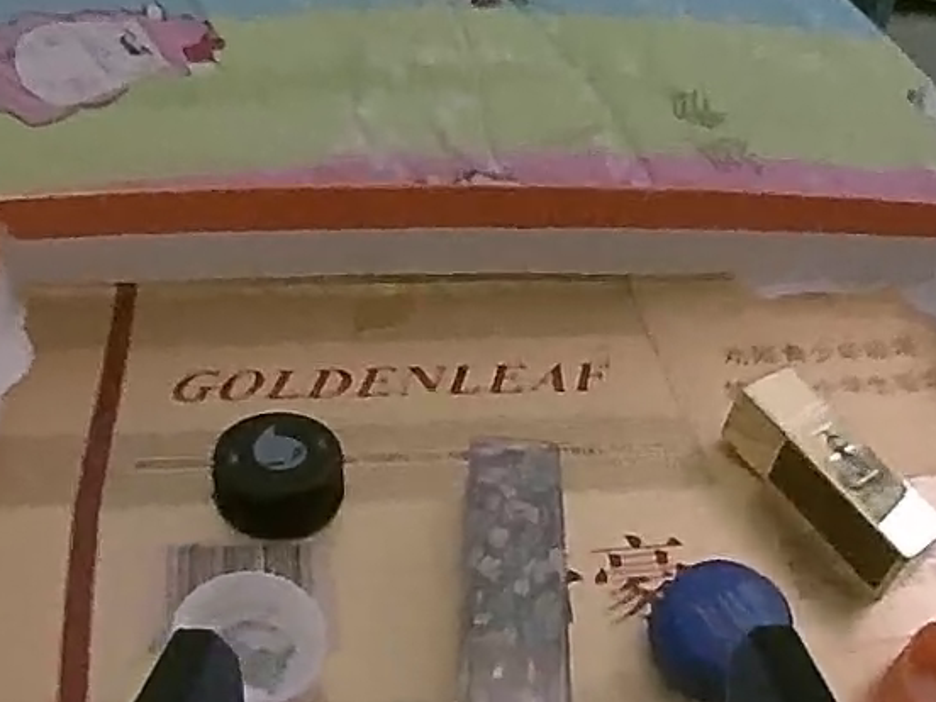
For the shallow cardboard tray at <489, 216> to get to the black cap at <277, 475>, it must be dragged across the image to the left.
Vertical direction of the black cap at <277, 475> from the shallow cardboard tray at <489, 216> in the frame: down
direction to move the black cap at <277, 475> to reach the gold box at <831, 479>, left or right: right
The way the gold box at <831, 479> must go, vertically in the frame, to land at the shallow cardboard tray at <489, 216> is up.
